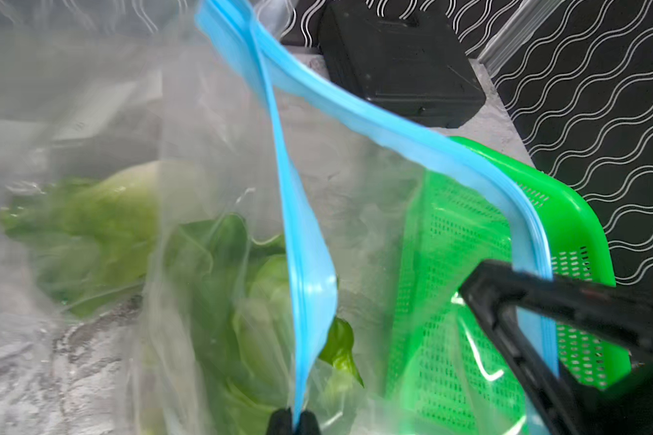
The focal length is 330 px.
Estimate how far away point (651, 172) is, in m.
0.50
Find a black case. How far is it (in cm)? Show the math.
Pixel: (401, 64)
Opposite edges: (323, 54), (475, 75)
Apparent size = sqrt((475 - 323)^2 + (75 - 54)^2) = 153 px
True size: about 24.5 cm
Distance from the camera = focal length * true size / apparent size = 330 * 24.5 / 153 = 52.8 cm
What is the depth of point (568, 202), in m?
0.44
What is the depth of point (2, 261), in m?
0.32
